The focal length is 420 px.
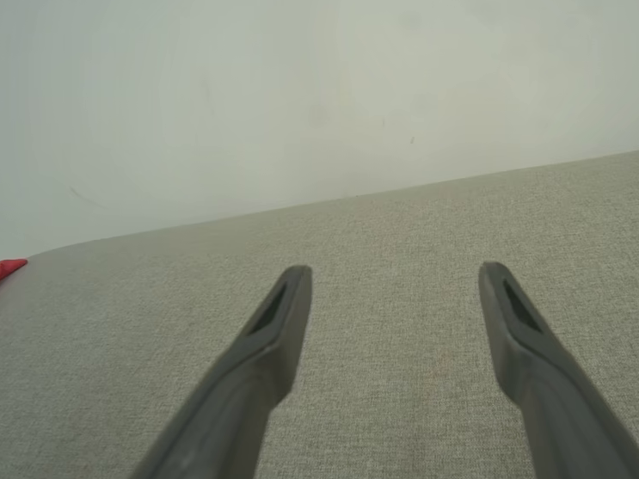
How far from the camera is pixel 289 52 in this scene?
20.99 inches

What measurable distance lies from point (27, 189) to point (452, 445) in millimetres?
810

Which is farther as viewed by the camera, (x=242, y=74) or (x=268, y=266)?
(x=242, y=74)

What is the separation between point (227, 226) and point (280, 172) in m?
0.174

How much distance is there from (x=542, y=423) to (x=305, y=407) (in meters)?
0.177

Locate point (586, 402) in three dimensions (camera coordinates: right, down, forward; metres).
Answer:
(0.043, 0.027, 0.061)

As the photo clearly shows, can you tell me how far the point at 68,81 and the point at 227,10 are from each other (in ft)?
0.870

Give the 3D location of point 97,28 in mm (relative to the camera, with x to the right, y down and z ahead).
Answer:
(-282, -272, 592)

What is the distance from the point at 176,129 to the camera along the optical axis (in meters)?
0.637

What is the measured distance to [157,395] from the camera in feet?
0.901

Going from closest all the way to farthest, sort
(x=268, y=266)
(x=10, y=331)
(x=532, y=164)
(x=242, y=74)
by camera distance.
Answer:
(x=268, y=266)
(x=10, y=331)
(x=532, y=164)
(x=242, y=74)

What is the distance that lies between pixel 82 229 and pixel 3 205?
0.143 metres

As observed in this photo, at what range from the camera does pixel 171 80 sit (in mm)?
599

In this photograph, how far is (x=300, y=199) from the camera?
0.641 metres

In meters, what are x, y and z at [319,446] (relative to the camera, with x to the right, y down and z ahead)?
(0.000, 0.100, 0.206)

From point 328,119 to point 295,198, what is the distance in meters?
0.134

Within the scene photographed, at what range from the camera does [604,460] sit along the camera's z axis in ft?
0.173

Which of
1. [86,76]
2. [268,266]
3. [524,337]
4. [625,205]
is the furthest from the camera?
[86,76]

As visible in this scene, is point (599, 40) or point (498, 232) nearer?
point (498, 232)

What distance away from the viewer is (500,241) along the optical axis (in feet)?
0.925

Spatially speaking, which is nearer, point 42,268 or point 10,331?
point 10,331

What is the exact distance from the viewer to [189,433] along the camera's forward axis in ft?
0.223

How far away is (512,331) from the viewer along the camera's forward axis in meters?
0.079
